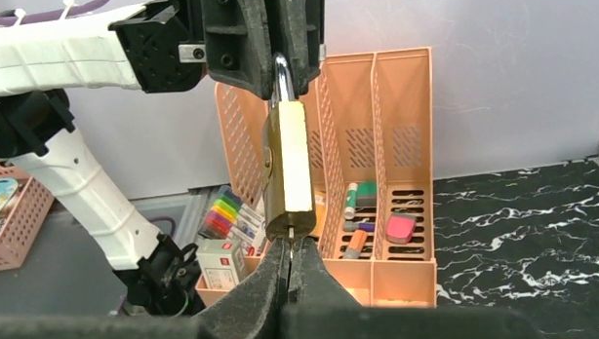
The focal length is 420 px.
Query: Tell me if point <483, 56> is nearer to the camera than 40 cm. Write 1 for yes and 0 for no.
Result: 0
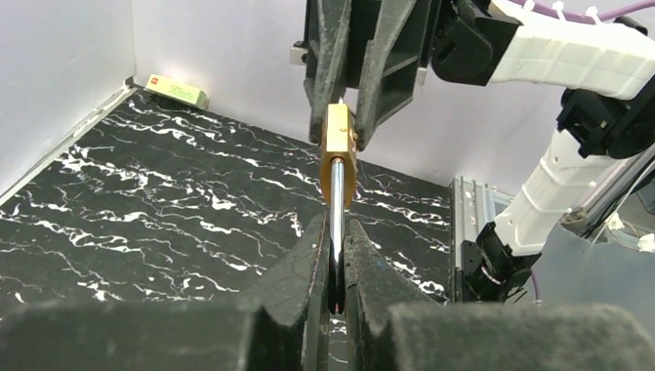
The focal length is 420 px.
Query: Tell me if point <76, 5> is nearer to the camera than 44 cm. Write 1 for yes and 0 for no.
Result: 0
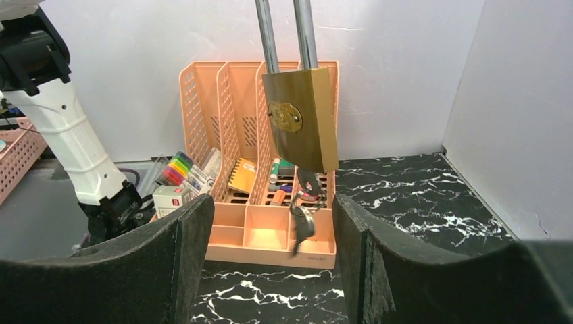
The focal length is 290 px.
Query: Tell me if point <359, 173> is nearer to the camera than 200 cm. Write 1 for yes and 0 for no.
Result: 1
